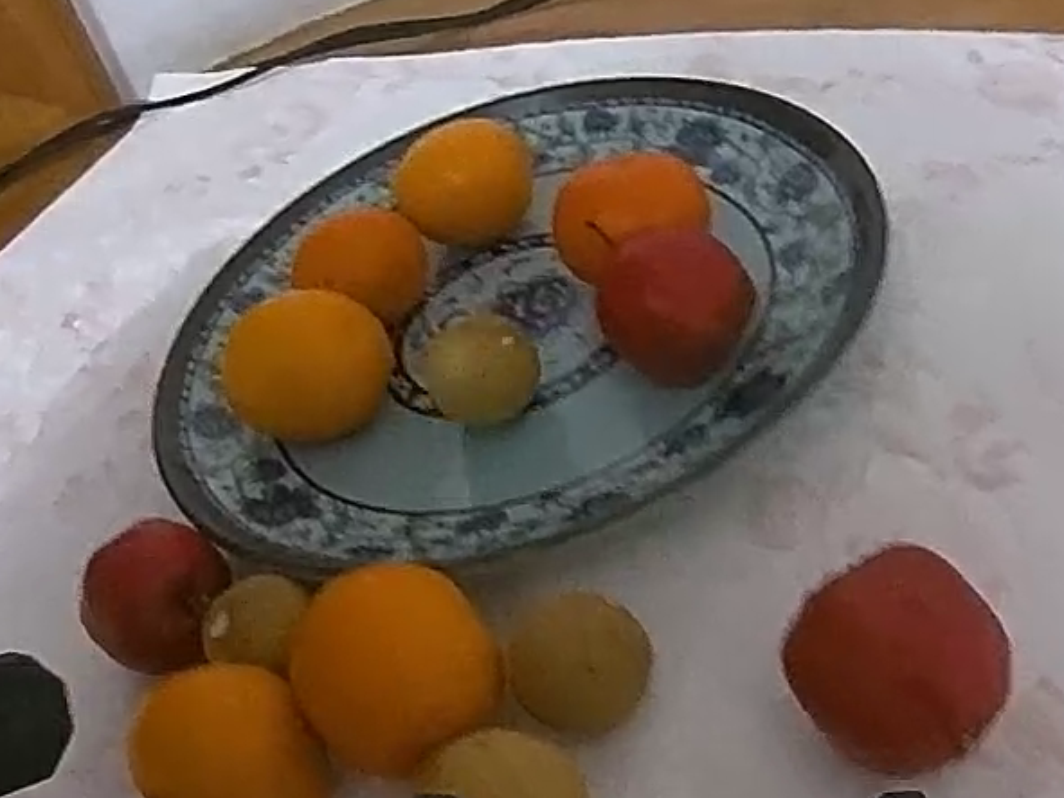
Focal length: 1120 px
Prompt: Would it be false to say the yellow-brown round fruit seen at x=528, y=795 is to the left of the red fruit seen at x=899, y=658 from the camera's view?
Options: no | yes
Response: no

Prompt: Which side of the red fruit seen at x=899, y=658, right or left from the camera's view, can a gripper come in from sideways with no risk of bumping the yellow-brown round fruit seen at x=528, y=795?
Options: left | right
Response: right

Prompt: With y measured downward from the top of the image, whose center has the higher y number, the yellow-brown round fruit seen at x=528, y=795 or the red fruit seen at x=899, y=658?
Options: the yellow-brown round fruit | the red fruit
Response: the yellow-brown round fruit

